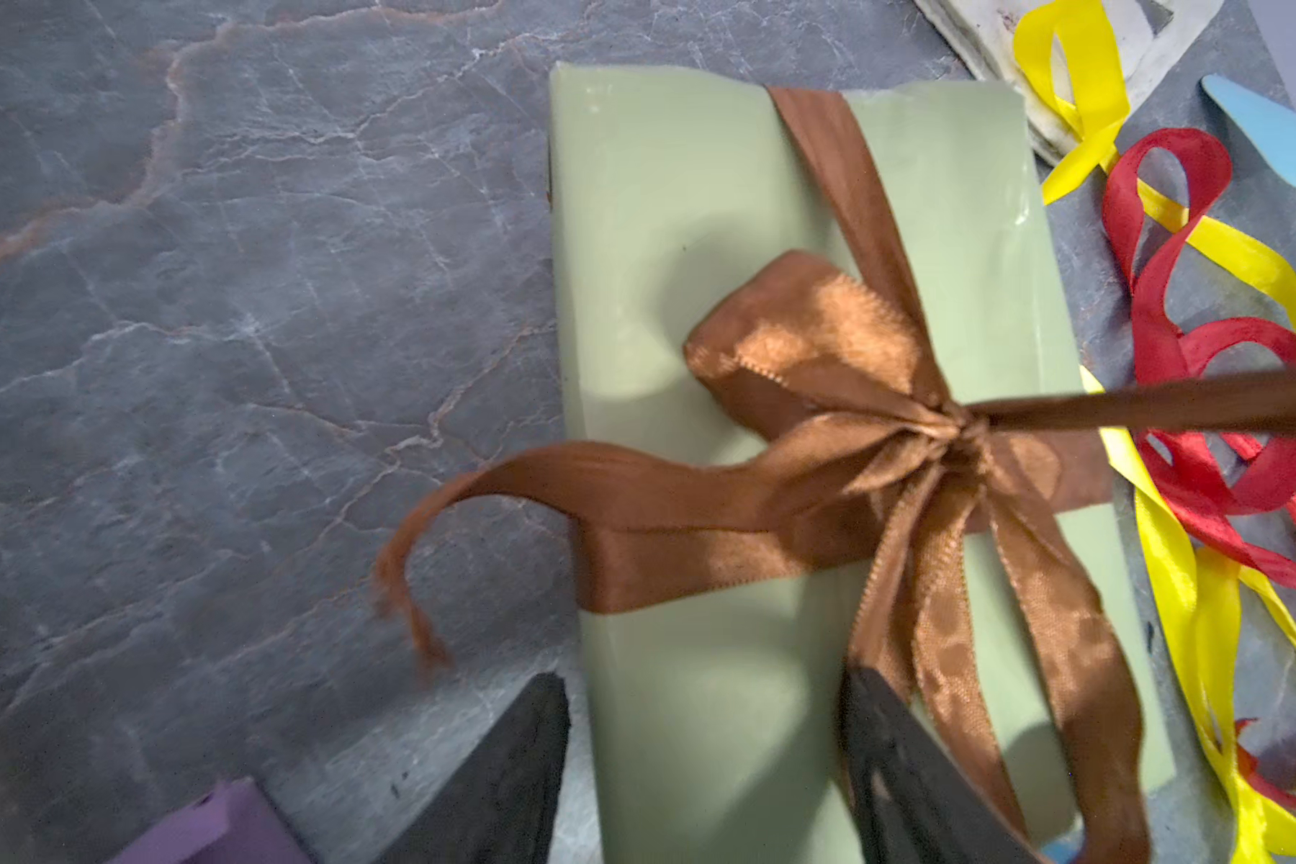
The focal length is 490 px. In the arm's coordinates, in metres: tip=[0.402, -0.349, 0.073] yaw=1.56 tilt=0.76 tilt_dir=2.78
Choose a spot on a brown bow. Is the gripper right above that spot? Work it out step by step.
Brown bow: at (955, 433)
Where the gripper would land: (692, 700)
Offset right in the picture ≈ 0.048 m
Offset up in the picture ≈ 0.049 m
Picture right, in the arm's axes = (cos(yaw), sin(yaw)) = (cos(1.56), sin(1.56)) = (0.011, 1.000)
Picture up, in the arm's axes = (-sin(yaw), cos(yaw)) = (-1.000, 0.011)
Move = offset right × picture right + offset up × picture up = 0.048 × (0.011, 1.000) + 0.049 × (-1.000, 0.011) = (-0.048, 0.049) m
New position = tip + move = (0.402, -0.349) + (-0.048, 0.049) = (0.354, -0.300) m
Distance to move = √((-0.048)² + 0.049²) = 0.069 m
Lined up (within 0.02 m)? 0.069 ≥ 0.02, so no
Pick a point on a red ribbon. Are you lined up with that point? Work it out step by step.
Red ribbon: at (1149, 315)
Where the gripper would land: (692, 700)
Offset right in the picture ≈ 0.245 m
Offset up in the picture ≈ 0.129 m
Picture right, in the arm's axes = (cos(yaw), sin(yaw)) = (cos(1.56), sin(1.56)) = (0.011, 1.000)
Picture up, in the arm's axes = (-sin(yaw), cos(yaw)) = (-1.000, 0.011)
Move = offset right × picture right + offset up × picture up = 0.245 × (0.011, 1.000) + 0.129 × (-1.000, 0.011) = (-0.126, 0.246) m
New position = tip + move = (0.402, -0.349) + (-0.126, 0.246) = (0.276, -0.103) m
Distance to move = √((-0.126)² + 0.246²) = 0.276 m
Lined up (within 0.02 m)? 0.276 ≥ 0.02, so no
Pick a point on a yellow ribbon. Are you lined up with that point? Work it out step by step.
Yellow ribbon: at (1095, 81)
Where the gripper would land: (692, 700)
Offset right in the picture ≈ 0.220 m
Offset up in the picture ≈ 0.238 m
Picture right, in the arm's axes = (cos(yaw), sin(yaw)) = (cos(1.56), sin(1.56)) = (0.011, 1.000)
Picture up, in the arm's axes = (-sin(yaw), cos(yaw)) = (-1.000, 0.011)
Move = offset right × picture right + offset up × picture up = 0.220 × (0.011, 1.000) + 0.238 × (-1.000, 0.011) = (-0.236, 0.223) m
New position = tip + move = (0.402, -0.349) + (-0.236, 0.223) = (0.166, -0.126) m
Distance to move = √((-0.236)² + 0.223²) = 0.325 m
Lined up (within 0.02 m)? 0.325 ≥ 0.02, so no
